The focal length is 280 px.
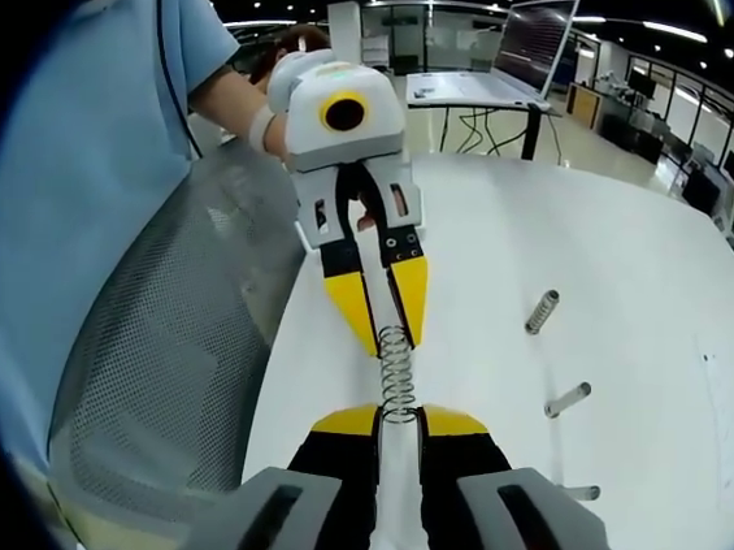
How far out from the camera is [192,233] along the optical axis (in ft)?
0.798

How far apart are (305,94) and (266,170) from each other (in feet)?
0.826

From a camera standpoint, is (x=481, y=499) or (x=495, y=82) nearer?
(x=481, y=499)

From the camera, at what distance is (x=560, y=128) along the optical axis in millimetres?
2827

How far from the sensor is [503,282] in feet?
0.936

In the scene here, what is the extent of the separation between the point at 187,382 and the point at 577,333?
1.302 ft

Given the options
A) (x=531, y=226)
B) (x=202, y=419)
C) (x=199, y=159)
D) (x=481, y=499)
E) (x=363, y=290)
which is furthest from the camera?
(x=531, y=226)

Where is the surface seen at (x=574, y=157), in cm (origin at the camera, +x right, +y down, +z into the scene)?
(217.6, -130.6, 213.3)

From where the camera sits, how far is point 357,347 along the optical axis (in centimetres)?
25.6

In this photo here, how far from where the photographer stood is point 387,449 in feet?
0.619

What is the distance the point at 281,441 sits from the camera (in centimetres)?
20.1

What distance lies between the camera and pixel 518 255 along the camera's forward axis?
0.310 m

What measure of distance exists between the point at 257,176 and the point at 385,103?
0.258 metres

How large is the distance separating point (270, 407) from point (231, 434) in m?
0.066

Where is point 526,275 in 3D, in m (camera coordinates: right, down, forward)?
(0.189, -0.002, 0.288)

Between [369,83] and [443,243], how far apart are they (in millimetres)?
255

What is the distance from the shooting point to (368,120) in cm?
12.0

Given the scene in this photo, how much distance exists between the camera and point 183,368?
205 mm

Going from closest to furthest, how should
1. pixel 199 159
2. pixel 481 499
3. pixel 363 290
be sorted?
pixel 481 499 → pixel 363 290 → pixel 199 159

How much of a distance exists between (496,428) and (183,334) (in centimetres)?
29.2

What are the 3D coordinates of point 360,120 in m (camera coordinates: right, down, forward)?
(-0.005, -0.075, 0.119)

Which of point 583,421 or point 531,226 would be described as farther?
point 531,226
